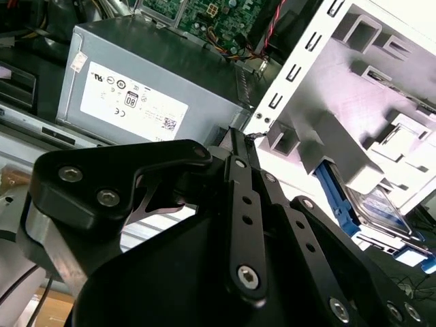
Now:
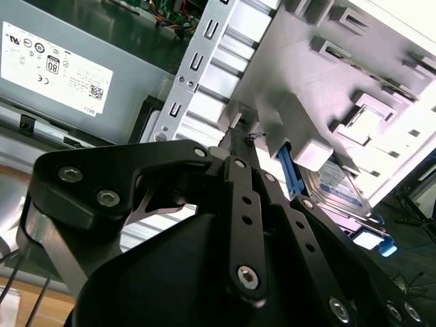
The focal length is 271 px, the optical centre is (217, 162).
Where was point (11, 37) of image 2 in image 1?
[95, 75]
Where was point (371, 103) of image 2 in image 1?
[406, 123]
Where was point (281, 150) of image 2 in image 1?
[318, 168]
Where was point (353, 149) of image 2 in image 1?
[384, 164]
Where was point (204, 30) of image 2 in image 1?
[287, 73]
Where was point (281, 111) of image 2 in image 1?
[318, 129]
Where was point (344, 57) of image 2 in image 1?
[384, 80]
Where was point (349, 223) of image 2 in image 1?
[395, 242]
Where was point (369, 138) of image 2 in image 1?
[402, 155]
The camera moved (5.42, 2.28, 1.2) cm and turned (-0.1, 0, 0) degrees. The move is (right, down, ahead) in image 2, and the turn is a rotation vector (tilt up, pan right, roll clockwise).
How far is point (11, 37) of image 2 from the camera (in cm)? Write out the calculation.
Match in image 1: (95, 75)
Lens distortion: small
Corrected for the turn = (95, 75) rotated by (0.1, 0, 0) degrees = (95, 74)
Disparity in x = 95 − 11 = 84 px
Pixels from centre = 95 − 217 = -122 px
Depth = (focal length × move right − pixels from centre × move ahead) / disparity = (271 × 5.42 − (-122) × 1.2) / 84 = (1468.82 − (-146.4)) / 84 = 1615.22 / 84 = 19.2 cm
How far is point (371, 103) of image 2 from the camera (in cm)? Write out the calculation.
Match in image 1: (406, 123)
Lens distortion: small
Corrected for the turn = (406, 123) rotated by (0.1, 0, 0) degrees = (406, 123)
Disparity in x = 406 − 371 = 35 px
Pixels from centre = 406 − 217 = 189 px
Depth = (focal length × move right − pixels from centre × move ahead) / disparity = (271 × 5.42 − 189 × 1.2) / 35 = (1468.82 − 226.8) / 35 = 1242.02 / 35 = 35.5 cm
